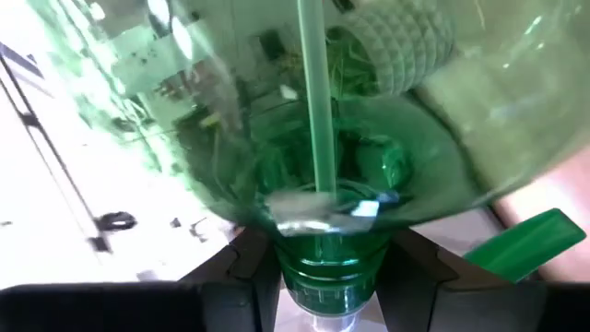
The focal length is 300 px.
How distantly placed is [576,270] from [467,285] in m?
0.52

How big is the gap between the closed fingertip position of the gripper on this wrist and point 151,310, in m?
0.08

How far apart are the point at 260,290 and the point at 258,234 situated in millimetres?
18

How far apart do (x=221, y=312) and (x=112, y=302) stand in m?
0.01

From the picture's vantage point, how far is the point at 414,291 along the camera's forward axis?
69 millimetres

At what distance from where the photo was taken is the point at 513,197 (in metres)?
0.44

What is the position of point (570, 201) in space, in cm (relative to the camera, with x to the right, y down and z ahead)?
(33.4, 4.0, 36.2)

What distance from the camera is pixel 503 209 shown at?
46.7 centimetres

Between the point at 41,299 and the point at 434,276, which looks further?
the point at 434,276

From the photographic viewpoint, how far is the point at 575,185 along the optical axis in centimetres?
34.6

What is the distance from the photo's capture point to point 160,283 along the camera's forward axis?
0.04 meters

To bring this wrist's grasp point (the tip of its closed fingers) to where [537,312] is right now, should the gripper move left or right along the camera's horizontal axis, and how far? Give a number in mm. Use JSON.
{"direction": "right", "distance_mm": 20}

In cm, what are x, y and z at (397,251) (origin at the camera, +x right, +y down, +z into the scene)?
(2.6, 2.1, 7.6)

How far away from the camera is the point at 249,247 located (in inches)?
2.92

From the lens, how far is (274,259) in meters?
0.08

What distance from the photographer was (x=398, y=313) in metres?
0.08

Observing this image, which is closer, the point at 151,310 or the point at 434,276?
the point at 151,310

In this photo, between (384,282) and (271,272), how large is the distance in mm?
33

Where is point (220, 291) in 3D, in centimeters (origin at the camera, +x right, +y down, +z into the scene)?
(-1.1, 1.8, 4.3)

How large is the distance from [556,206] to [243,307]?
1.561ft

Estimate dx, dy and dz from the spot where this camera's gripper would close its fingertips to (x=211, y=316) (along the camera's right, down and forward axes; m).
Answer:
(-0.022, 0.001, -0.070)

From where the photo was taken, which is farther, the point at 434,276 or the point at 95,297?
the point at 434,276

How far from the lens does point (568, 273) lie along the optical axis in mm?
424
